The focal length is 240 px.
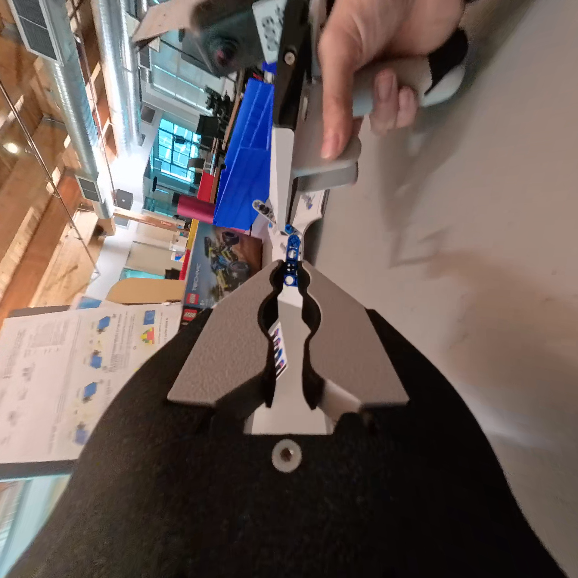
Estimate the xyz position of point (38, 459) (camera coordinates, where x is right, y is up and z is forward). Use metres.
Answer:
(-0.448, -0.305, 0.434)

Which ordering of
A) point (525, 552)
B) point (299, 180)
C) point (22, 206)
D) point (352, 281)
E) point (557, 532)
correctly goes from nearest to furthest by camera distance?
point (525, 552), point (557, 532), point (299, 180), point (352, 281), point (22, 206)

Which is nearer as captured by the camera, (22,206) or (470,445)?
(470,445)

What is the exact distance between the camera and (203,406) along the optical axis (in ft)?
0.207

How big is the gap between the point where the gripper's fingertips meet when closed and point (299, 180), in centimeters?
8.5

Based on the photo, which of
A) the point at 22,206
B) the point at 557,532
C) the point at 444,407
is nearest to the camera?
the point at 444,407

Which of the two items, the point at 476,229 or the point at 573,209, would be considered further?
the point at 476,229

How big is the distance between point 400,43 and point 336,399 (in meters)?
0.219

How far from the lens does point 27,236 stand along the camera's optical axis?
171.94 inches

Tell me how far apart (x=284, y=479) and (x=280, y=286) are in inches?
3.49

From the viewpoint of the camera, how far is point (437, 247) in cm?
16.9

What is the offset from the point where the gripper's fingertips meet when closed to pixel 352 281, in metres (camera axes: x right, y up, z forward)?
(0.064, -0.007, 0.092)

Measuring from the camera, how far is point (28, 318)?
21.40 inches

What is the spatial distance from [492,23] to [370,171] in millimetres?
118

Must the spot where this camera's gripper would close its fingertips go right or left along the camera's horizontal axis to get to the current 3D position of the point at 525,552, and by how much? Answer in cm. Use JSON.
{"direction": "right", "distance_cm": 4.0}

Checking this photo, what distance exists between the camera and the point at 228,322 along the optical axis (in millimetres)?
90

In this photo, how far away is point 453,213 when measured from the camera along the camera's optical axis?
0.163m

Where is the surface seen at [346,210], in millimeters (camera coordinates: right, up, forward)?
(66, 90, 279)

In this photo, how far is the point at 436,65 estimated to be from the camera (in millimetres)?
160

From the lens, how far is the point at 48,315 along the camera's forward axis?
0.536 metres

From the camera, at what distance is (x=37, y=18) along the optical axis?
250.7 centimetres

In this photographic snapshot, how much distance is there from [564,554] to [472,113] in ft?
0.770

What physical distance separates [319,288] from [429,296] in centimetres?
10.2

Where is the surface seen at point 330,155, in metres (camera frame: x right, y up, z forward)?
(0.027, 0.088, 0.159)

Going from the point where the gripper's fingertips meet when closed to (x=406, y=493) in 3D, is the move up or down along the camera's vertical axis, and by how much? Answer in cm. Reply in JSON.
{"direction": "down", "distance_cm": 5.2}

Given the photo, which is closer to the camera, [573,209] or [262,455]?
[262,455]
